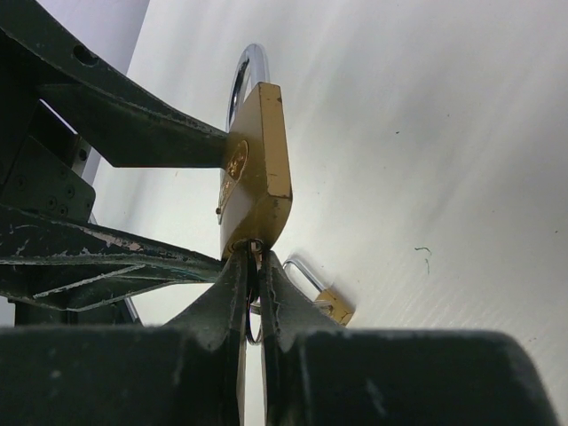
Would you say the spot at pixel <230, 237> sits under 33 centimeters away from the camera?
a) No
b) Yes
b)
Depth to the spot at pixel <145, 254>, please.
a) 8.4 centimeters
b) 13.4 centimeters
b)
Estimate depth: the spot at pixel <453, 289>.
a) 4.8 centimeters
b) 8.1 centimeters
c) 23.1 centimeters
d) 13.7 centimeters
c)
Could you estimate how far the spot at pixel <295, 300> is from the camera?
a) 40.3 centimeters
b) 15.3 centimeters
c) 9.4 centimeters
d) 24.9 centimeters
c)
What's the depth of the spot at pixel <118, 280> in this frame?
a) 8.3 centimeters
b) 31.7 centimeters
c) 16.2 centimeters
c)
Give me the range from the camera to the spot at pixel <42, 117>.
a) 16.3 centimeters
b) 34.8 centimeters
a)
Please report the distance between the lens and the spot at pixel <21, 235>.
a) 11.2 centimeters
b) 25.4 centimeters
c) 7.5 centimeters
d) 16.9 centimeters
a)
